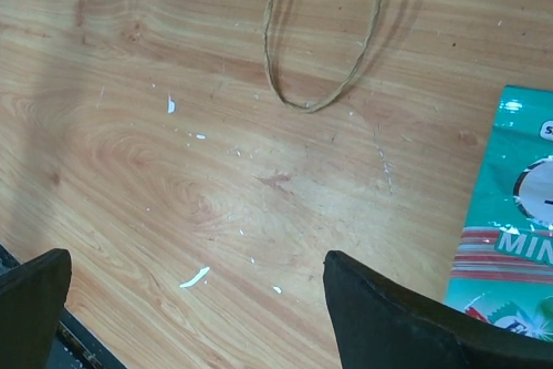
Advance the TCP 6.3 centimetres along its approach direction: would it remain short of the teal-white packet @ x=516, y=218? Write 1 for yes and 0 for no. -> 0
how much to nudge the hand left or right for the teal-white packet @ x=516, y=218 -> Looks like 14 centimetres right.
